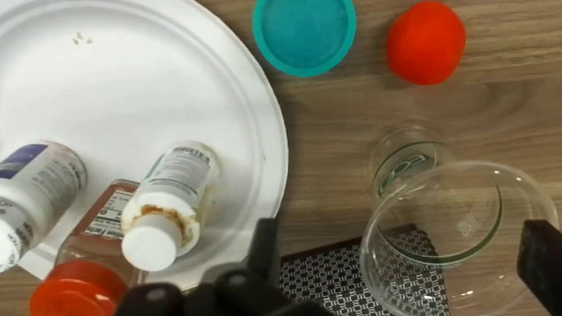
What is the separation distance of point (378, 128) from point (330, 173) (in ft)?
0.15

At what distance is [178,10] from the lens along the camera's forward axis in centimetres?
25.7

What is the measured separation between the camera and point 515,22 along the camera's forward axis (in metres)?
0.27

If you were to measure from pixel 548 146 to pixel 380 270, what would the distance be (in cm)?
14.7

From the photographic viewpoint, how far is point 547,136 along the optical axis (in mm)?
301

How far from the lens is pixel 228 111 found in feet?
0.97

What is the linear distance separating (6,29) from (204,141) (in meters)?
0.12

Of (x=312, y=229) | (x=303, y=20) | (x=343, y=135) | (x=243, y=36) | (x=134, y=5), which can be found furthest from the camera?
(x=312, y=229)

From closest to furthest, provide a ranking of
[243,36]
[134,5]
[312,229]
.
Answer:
[134,5], [243,36], [312,229]

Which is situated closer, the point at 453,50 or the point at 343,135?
the point at 453,50

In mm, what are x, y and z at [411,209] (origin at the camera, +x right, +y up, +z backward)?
(96, -38, -325)

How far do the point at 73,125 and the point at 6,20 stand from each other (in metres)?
0.07

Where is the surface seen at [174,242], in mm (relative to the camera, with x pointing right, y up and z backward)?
(-52, -42, -227)

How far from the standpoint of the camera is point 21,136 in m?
0.31

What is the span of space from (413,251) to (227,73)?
0.545 ft

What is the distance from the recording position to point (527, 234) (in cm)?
14.6

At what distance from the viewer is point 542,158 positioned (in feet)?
1.01

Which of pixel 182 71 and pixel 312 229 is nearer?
pixel 182 71

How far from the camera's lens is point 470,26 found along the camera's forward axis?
274 mm

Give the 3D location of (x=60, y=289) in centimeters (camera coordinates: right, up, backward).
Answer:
(-10.5, -6.3, -22.5)

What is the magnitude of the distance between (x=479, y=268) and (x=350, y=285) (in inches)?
5.01

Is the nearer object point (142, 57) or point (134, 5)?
point (134, 5)

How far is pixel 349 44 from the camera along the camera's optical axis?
22.7 cm
